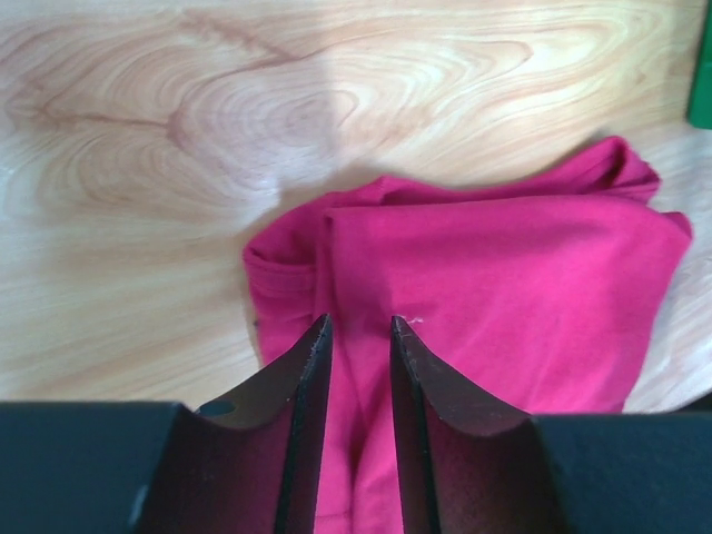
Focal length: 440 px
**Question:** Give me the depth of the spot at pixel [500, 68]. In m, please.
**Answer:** 0.180

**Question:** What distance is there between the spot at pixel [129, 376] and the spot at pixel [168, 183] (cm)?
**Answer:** 6.6

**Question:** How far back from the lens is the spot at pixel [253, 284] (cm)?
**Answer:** 14.7

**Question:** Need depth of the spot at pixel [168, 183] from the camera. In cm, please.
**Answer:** 13.1

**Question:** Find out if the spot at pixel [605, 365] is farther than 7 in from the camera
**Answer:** Yes

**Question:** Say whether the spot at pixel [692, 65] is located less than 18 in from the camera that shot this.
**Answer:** Yes

